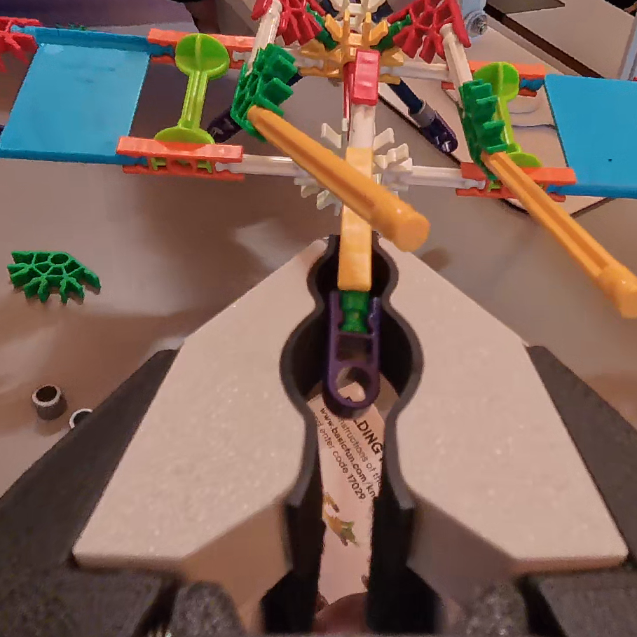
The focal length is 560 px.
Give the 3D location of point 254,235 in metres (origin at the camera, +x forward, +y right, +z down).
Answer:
(0.274, -0.030, -0.042)

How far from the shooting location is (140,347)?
226mm

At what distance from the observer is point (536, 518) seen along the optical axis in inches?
2.66

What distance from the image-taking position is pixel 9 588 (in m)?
0.06

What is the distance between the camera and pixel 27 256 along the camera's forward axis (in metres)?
0.24

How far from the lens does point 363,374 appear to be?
0.356ft

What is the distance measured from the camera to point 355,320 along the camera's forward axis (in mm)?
113

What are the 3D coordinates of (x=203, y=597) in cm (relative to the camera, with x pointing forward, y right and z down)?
(6.1, -1.2, 2.9)

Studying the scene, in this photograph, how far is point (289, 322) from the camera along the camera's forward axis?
0.10 m

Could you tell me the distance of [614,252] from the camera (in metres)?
0.30

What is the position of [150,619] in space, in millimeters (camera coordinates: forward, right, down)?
(61, -17, 31)

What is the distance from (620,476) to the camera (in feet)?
0.24
